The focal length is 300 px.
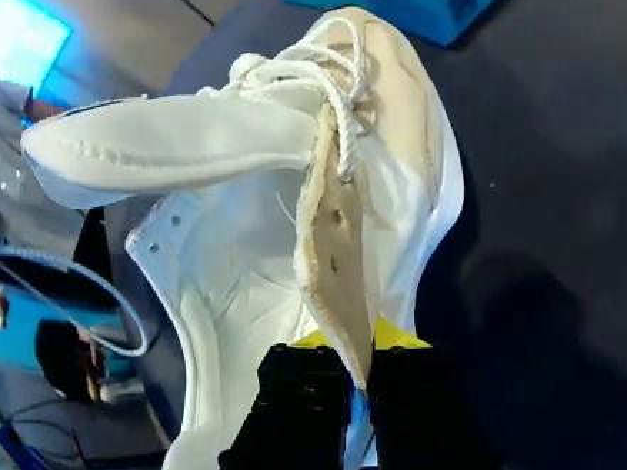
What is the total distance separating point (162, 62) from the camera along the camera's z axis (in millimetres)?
1384

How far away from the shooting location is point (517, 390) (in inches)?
5.97

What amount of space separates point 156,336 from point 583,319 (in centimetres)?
50.7

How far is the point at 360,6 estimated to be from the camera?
27.1cm

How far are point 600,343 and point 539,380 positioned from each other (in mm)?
51

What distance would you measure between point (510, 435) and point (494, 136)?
230mm

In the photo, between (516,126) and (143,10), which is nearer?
(516,126)

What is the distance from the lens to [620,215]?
0.127 m

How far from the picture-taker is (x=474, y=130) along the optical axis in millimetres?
204

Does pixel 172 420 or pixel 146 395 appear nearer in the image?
pixel 172 420

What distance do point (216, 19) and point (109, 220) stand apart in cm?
131.4

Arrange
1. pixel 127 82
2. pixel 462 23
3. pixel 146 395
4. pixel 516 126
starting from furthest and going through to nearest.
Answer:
pixel 127 82, pixel 146 395, pixel 462 23, pixel 516 126

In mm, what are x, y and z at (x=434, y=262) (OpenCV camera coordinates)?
(88, 21, 206)

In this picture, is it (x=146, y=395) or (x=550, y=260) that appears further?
(x=146, y=395)

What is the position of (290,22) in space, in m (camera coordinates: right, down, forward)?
(-0.049, -0.328, 0.386)

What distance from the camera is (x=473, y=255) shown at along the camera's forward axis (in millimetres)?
191

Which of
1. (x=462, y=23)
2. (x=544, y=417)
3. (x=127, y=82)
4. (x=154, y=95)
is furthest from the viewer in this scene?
(x=154, y=95)

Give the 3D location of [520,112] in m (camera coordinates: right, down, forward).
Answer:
(0.163, -0.096, 0.183)

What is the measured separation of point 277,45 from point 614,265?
48.0 cm

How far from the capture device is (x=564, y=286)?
0.485 ft

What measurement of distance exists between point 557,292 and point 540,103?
15.0 centimetres

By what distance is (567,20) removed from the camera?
15.6 centimetres

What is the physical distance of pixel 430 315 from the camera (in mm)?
200
